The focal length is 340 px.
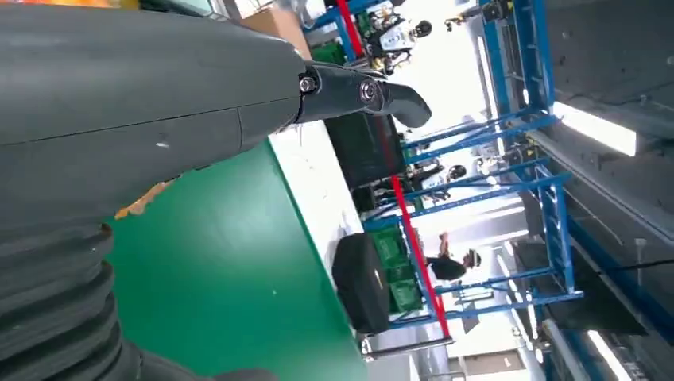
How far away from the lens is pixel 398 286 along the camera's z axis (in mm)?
2531

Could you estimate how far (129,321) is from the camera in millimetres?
345
